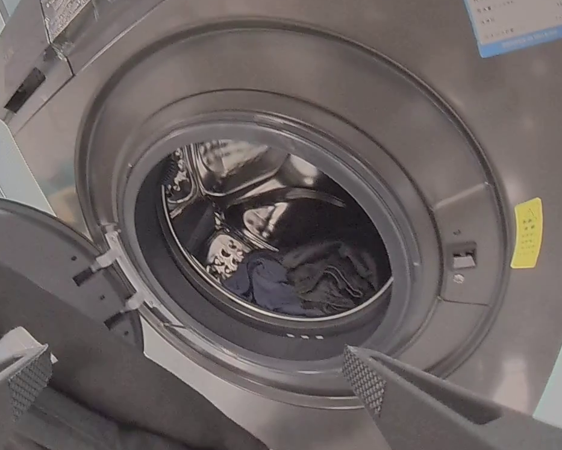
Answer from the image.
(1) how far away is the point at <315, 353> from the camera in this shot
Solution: 37.9cm
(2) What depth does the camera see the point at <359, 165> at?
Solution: 21.9cm
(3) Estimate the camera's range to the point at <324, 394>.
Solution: 39.2cm
